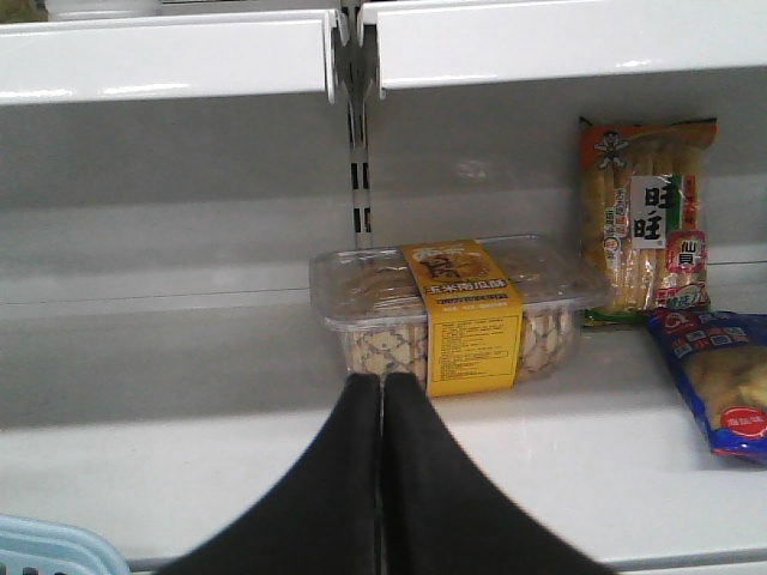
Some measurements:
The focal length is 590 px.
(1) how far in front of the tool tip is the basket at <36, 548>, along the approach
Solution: 15.0 cm
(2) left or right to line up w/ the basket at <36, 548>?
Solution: left
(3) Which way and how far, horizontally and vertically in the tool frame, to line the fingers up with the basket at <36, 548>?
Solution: left 18.9 cm; down 19.0 cm
